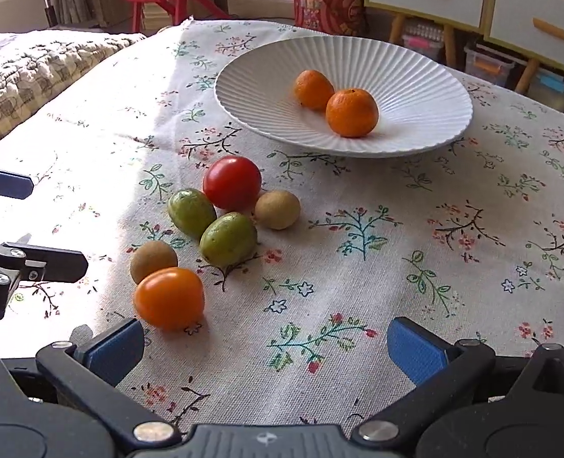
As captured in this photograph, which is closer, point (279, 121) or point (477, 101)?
point (279, 121)

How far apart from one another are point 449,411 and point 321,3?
132.7 centimetres

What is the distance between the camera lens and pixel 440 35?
102.7 cm

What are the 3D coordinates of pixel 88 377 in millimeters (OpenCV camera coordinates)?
(-40, 31, 68)

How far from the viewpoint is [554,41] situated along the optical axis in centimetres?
77.6

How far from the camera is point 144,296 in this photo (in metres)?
0.18

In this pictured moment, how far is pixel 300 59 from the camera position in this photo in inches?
13.79

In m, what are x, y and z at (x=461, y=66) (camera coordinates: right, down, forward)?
(0.597, -0.533, 1.073)

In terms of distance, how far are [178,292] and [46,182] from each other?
0.644 feet

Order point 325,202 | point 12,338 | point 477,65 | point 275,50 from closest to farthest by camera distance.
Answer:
point 12,338 < point 325,202 < point 275,50 < point 477,65

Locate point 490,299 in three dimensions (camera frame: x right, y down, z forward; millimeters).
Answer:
(123, 41, 197)

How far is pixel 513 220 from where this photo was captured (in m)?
0.24

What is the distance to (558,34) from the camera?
0.75 m

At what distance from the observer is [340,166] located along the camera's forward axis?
0.28 m

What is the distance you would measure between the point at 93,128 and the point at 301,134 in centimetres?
20.6

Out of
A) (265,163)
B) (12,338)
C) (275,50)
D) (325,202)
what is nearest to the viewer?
(12,338)

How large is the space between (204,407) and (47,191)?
0.741ft

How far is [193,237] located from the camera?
231 millimetres

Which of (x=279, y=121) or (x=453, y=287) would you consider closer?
(x=453, y=287)

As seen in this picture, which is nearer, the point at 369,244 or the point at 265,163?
the point at 369,244

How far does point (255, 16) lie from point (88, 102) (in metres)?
1.46

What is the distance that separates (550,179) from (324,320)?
0.817 ft

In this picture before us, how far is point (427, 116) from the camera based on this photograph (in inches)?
11.19
